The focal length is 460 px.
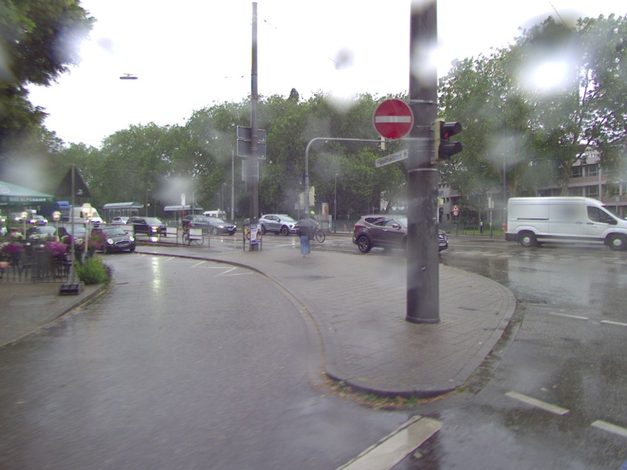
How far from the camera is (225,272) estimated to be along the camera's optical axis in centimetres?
1424

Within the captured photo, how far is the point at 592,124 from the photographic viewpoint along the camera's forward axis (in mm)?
41475

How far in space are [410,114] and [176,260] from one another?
48.9 feet

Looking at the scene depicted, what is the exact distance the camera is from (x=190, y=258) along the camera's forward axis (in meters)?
20.0

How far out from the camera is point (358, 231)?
2158cm

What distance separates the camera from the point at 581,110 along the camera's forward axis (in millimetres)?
42884

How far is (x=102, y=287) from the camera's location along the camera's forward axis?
12.2m

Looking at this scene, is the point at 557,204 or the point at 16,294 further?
the point at 557,204

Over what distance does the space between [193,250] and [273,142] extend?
49.0 meters

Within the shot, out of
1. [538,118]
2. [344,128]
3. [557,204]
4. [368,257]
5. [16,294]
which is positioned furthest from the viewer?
[538,118]

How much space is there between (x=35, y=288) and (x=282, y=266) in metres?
7.00

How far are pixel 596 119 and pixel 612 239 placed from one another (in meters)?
26.6

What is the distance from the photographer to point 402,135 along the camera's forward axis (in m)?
6.67

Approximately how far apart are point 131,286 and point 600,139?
4451 centimetres

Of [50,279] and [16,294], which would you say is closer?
[16,294]

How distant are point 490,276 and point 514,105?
126 ft

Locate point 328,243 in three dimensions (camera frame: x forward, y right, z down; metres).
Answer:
(25.52, 0.82, 0.44)

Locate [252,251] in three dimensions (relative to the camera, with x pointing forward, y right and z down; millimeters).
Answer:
(21325, -2914, 742)

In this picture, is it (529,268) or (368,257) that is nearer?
(368,257)

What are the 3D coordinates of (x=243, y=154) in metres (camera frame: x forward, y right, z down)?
(22.32, -3.49, -3.85)

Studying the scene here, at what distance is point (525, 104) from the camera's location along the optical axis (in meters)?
43.0

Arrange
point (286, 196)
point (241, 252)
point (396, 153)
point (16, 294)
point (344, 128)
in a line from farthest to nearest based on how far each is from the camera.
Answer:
point (286, 196)
point (241, 252)
point (16, 294)
point (396, 153)
point (344, 128)

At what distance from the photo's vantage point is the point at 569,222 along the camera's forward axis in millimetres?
22174
